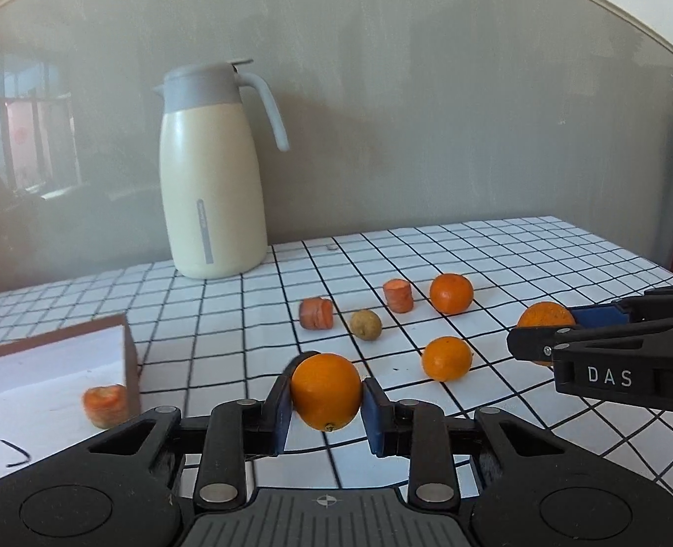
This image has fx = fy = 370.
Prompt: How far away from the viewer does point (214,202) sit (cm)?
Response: 41.6 centimeters

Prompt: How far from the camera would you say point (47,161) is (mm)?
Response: 446 millimeters

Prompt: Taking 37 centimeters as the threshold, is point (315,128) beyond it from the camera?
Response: yes

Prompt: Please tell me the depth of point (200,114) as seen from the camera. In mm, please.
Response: 385 millimeters

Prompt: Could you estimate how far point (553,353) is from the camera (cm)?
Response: 13.0 centimeters

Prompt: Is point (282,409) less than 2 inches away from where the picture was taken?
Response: no

